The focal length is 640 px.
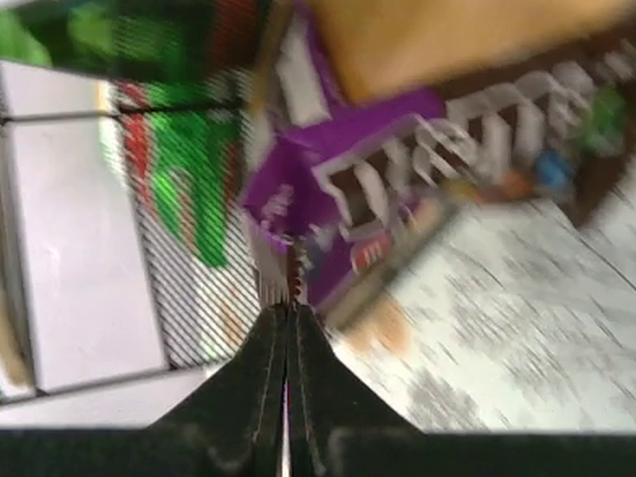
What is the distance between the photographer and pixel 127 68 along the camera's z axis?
0.356 meters

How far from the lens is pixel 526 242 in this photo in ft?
0.683

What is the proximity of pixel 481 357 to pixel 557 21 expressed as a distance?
5.00 inches

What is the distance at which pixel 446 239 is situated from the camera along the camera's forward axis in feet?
0.815

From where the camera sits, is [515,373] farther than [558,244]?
Yes

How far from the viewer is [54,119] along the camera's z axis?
0.635m

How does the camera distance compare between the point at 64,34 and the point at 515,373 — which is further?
the point at 64,34

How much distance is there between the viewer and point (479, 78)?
0.138 meters

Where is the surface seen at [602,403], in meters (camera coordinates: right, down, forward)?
(0.084, 0.048, 0.190)

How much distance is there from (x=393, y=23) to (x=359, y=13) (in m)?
0.026

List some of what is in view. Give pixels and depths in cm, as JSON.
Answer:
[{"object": "purple wrapper", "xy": [335, 189], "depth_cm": 12.3}]

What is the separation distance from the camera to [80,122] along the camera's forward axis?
64.5 cm

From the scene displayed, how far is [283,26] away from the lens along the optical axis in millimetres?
302

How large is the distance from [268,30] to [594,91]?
22.4 cm

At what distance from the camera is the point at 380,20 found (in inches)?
9.33

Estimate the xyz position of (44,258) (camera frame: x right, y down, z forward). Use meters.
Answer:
(-0.290, 0.021, 0.664)

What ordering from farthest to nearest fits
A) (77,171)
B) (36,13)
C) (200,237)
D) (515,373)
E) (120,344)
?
(120,344), (77,171), (200,237), (36,13), (515,373)
